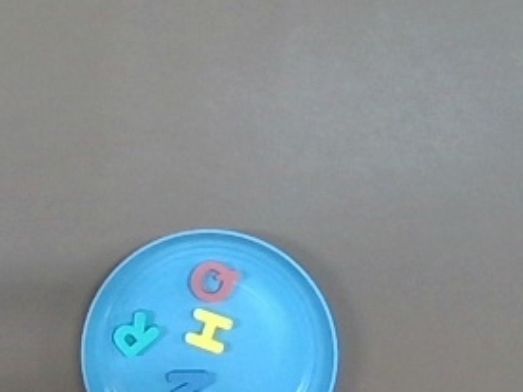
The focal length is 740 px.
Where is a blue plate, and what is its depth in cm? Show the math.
Pixel: (209, 343)
Opposite edges: (82, 354), (336, 354)
Size in the image = 336 - 82 = 254 px
True size ~ 19.7 cm
Distance = focal length * true size / size in the image = 740 * 19.7 / 254 = 57.4 cm
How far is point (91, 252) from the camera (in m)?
0.578
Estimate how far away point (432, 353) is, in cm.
58.6
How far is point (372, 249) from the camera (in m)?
0.575
